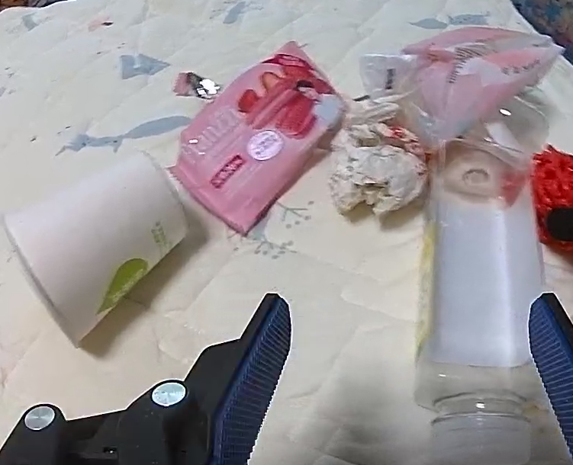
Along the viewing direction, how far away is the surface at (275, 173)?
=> About 26.5 centimetres.
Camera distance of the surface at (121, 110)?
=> About 33.4 centimetres.
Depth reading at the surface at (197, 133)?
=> About 26.6 centimetres.
